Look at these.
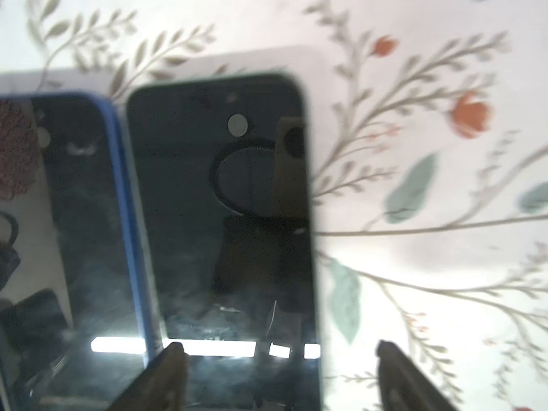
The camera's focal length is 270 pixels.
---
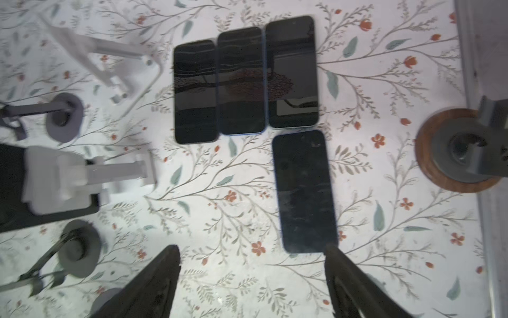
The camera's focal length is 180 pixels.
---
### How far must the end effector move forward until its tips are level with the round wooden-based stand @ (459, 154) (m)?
0.119

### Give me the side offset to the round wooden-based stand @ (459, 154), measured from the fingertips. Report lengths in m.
right 0.241

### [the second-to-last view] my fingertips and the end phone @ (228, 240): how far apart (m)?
0.045

